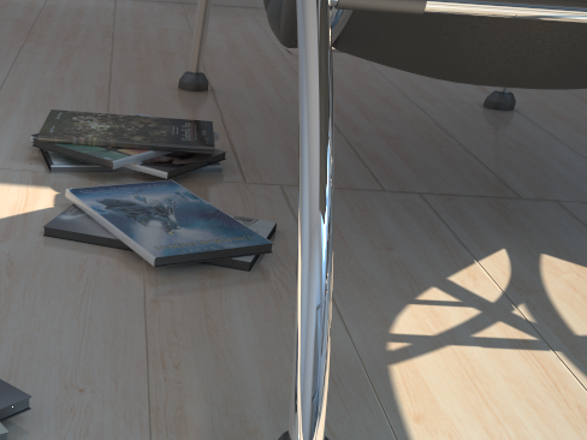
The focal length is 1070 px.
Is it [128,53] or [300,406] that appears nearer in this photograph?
[300,406]

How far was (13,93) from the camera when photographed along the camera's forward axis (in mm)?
2365

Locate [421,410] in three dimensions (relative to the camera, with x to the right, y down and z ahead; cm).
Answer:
(14, 20, 116)

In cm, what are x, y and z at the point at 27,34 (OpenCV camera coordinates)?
(-79, -55, 310)

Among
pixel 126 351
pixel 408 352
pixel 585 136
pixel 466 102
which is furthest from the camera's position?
pixel 466 102

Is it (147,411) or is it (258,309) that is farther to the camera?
(258,309)

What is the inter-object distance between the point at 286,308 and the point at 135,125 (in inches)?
27.7

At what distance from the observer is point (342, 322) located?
1356mm

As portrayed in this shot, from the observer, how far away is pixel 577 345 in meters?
1.38

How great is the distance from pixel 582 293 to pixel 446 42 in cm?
40

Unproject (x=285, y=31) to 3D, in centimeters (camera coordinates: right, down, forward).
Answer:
(-1, -26, 150)

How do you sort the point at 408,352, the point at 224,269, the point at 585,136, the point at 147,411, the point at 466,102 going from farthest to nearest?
the point at 466,102, the point at 585,136, the point at 224,269, the point at 408,352, the point at 147,411

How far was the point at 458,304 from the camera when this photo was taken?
57.4 inches

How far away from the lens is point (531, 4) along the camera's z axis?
111 cm

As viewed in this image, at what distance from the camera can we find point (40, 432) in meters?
1.02

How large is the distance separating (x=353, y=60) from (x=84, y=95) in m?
1.02

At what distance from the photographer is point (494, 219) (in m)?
1.84

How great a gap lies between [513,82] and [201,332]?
0.62 m

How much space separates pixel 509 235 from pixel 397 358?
56 cm

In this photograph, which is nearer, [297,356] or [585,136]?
[297,356]

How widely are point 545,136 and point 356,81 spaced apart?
0.60 m

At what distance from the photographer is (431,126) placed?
245 cm

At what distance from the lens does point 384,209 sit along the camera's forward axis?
1826mm
